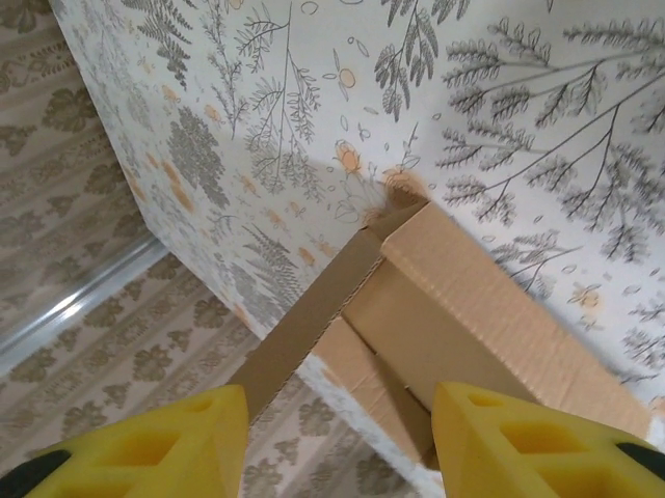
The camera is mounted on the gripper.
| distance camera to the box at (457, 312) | 17.2 centimetres |
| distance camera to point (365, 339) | 37.1 centimetres |
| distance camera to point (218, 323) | 78.3 centimetres |
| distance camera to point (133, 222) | 74.4 centimetres |
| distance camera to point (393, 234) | 18.1 centimetres |
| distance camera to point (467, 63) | 14.7 centimetres |
